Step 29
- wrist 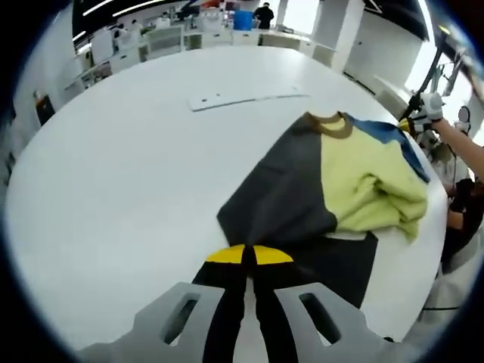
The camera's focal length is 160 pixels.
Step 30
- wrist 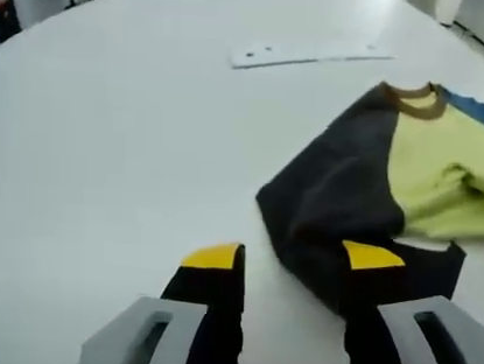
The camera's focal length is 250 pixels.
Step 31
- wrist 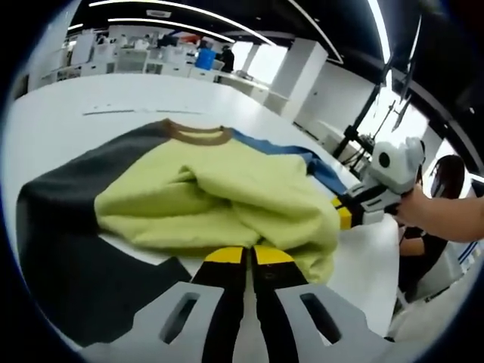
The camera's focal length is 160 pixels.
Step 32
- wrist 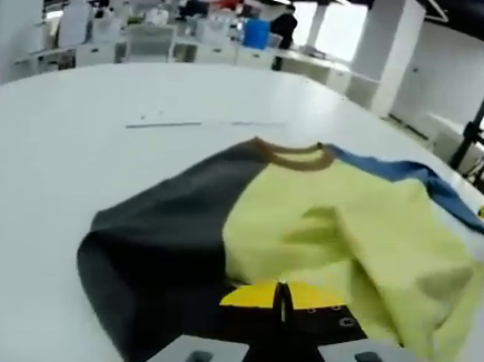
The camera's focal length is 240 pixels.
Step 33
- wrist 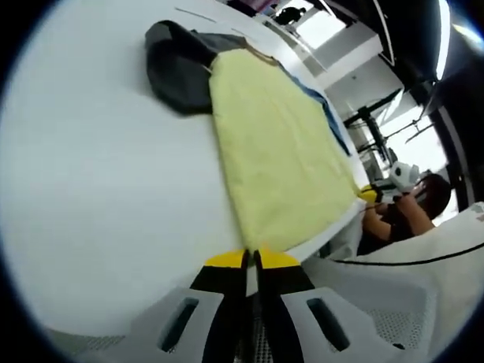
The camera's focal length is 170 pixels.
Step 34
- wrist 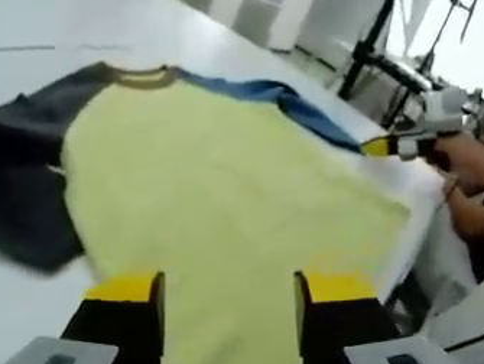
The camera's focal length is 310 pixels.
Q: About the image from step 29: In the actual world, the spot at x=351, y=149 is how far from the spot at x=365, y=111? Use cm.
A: 27cm
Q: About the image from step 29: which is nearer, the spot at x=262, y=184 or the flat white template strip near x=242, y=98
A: the spot at x=262, y=184
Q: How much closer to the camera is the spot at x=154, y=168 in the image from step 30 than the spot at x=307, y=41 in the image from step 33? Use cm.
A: 299cm
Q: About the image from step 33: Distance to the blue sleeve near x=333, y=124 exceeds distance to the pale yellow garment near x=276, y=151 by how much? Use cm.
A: 25cm
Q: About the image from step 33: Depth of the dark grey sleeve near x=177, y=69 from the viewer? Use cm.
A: 15cm
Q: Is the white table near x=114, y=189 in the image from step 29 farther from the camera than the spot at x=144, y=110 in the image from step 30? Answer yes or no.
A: no
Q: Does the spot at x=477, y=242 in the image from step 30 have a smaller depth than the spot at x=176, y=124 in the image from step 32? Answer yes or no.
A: yes
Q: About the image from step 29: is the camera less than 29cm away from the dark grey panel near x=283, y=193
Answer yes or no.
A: yes
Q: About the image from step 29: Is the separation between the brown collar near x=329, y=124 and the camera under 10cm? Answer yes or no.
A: no
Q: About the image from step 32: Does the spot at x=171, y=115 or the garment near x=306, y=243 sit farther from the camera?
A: the spot at x=171, y=115
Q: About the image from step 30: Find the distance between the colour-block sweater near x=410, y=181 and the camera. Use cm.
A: 20cm
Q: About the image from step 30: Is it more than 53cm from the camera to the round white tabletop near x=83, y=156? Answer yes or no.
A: no
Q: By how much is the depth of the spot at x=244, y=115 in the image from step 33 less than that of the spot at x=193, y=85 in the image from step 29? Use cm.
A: 12cm
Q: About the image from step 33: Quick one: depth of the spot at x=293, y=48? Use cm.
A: 207cm
